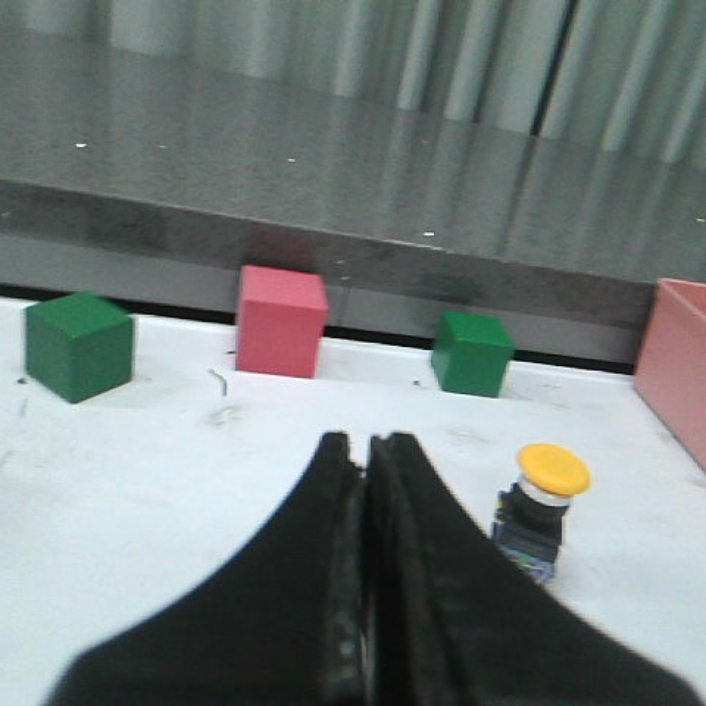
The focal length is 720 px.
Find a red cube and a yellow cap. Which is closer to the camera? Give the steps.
Red cube: pixel (281, 302), depth ≈ 50.9 cm
Yellow cap: pixel (549, 466), depth ≈ 37.5 cm
Comparison: 37.5 < 50.9
Answer: yellow cap
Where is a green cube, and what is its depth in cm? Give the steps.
Position in the image: (78, 334)
Opposite edges: (79, 293), (79, 400)
Apparent span = 400 − 293 = 107 px
True span ≈ 7.1 cm
Distance from the camera = focal length × true span ÷ apparent span = 720 × 7.1 ÷ 107 = 47.8 cm
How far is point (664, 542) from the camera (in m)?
0.460
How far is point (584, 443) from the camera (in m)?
0.545
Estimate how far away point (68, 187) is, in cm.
52.3
